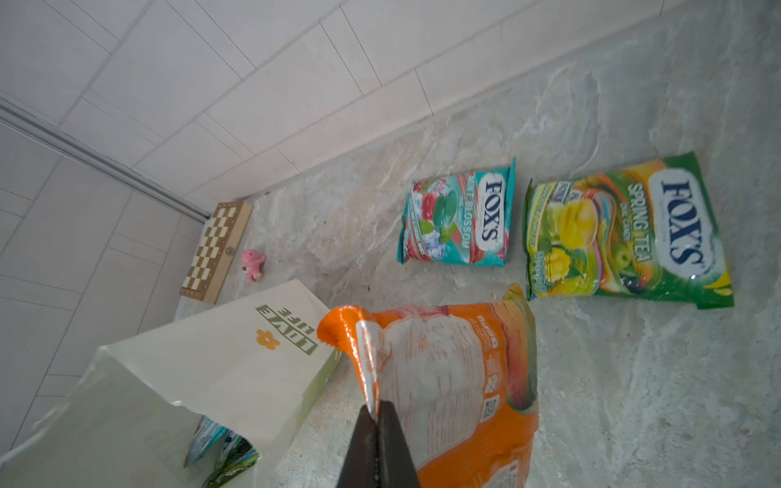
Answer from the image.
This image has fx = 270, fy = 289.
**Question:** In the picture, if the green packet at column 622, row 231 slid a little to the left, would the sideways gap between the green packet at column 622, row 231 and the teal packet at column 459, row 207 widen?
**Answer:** No.

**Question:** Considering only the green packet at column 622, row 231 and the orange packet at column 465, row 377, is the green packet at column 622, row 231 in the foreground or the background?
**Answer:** The background.

